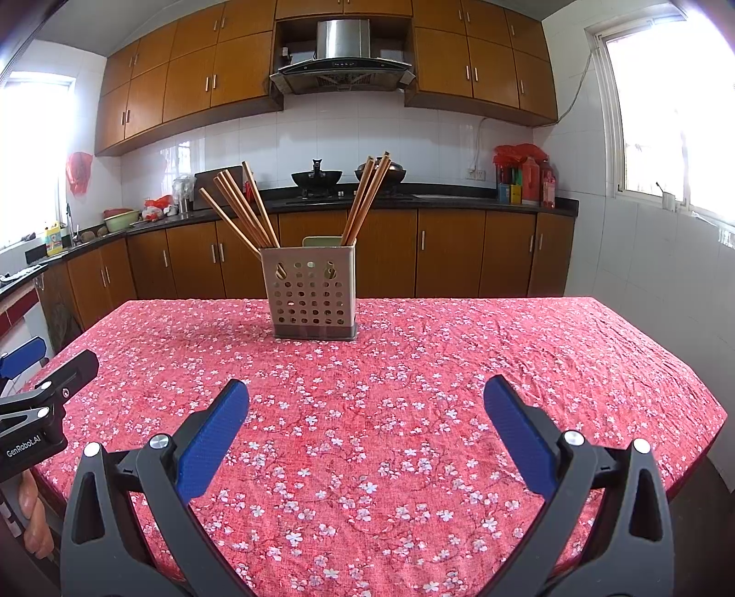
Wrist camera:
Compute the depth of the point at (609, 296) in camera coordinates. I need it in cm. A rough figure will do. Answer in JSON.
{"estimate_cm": 127}
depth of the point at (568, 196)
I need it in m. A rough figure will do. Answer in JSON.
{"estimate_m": 1.56}
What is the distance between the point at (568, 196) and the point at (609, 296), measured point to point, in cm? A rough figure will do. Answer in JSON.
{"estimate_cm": 78}
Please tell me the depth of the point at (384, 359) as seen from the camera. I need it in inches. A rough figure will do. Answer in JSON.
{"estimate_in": 15}
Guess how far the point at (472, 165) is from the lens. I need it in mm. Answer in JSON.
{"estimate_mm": 1890}
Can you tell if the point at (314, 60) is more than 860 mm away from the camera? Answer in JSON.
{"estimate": true}
